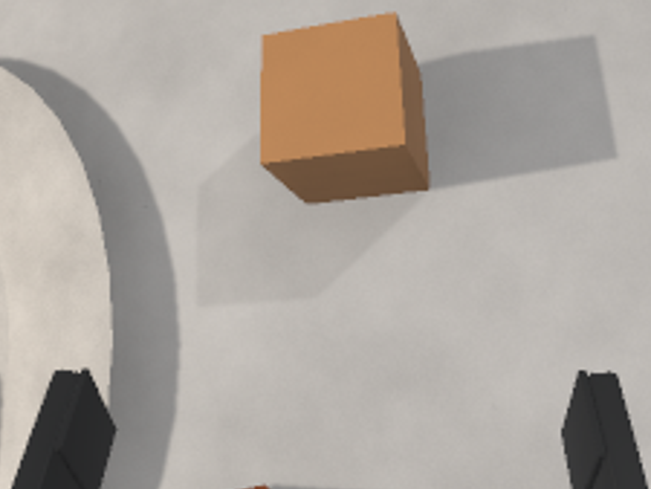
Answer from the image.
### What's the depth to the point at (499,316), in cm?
Estimated at 21.0 centimetres.

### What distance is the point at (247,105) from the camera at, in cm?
That's 25.2 centimetres.

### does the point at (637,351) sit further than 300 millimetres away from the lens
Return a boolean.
false

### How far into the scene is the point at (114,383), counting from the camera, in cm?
24.3 centimetres or so.

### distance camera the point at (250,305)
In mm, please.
Its depth is about 235 millimetres.

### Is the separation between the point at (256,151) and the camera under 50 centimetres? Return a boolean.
true

